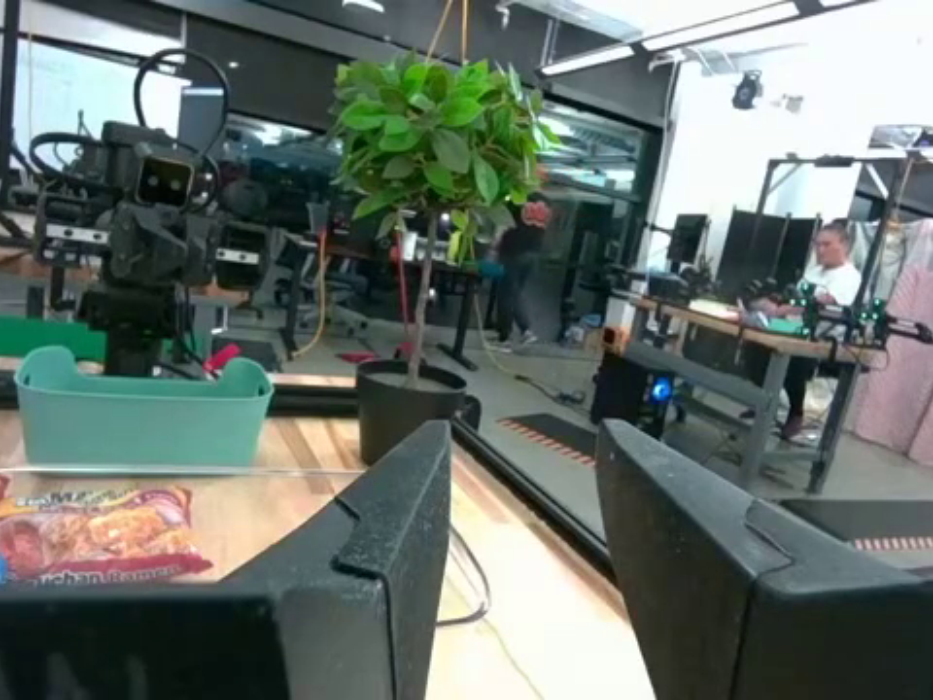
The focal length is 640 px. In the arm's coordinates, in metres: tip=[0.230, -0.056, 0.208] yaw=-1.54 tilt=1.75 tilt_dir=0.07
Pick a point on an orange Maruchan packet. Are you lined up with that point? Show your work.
Orange Maruchan packet: pixel (74, 537)
Going straight down, the gripper lands: below the picture
Error right in the picture ≈ -0.219 m
Error up in the picture ≈ 0.251 m
Picture right, in the arm's axes = (cos(yaw), sin(yaw)) = (cos(-1.54), sin(-1.54)) = (0.031, -1.000)
Picture up, in the arm's axes = (-sin(yaw), cos(yaw)) = (1.000, 0.031)
Move = error right · picture right + error up · picture up = -0.219 · (0.031, -1.000) + 0.251 · (1.000, 0.031) = (0.244, 0.227) m
New position = tip + move = (0.230, -0.056) + (0.244, 0.227) = (0.474, 0.171) m
Length of the move = √(0.244² + 0.227²) = 0.333 m
Lined up (within 0.02 m)? 0.333 ≥ 0.02, so no
